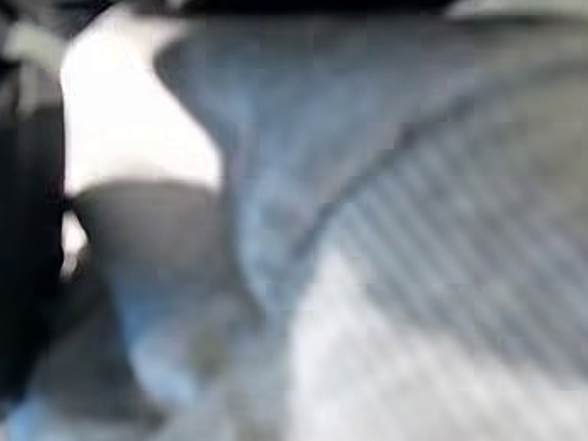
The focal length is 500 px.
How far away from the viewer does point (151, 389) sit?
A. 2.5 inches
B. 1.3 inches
A.

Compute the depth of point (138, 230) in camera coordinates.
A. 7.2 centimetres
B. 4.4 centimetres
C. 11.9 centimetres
A.

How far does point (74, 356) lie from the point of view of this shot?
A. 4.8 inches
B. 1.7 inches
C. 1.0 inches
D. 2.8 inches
D.

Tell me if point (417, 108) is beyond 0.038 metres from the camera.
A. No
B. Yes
B.

